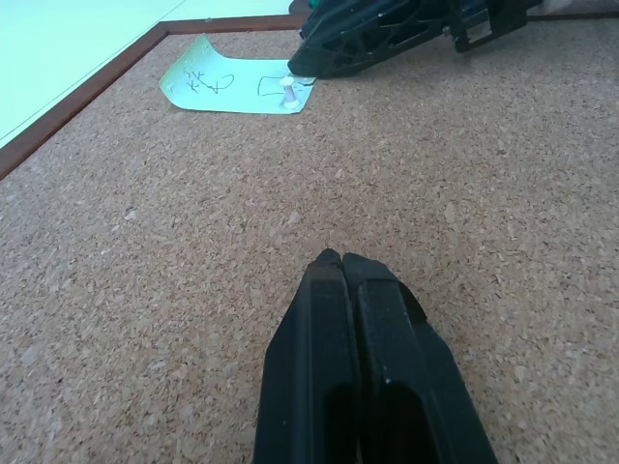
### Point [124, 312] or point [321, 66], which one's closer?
point [124, 312]

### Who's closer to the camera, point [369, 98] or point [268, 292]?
point [268, 292]

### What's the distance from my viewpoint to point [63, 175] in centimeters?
16.2 cm

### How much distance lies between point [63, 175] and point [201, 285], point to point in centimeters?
9.9 cm

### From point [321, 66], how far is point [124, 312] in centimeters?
13.7 cm

